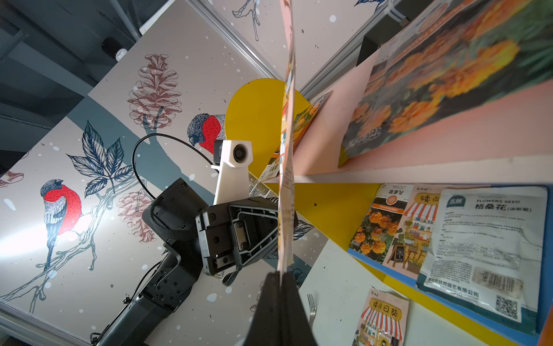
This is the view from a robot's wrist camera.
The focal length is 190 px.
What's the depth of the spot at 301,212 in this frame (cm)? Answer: 42.3
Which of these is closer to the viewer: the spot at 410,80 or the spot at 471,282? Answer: spot at 410,80
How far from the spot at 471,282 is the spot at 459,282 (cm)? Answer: 1.2
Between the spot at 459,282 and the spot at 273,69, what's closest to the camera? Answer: spot at 459,282
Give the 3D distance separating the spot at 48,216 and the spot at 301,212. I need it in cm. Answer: 74.6
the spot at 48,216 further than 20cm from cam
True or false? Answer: True.
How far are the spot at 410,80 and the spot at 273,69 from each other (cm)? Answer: 67.3
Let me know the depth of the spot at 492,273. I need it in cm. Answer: 23.4
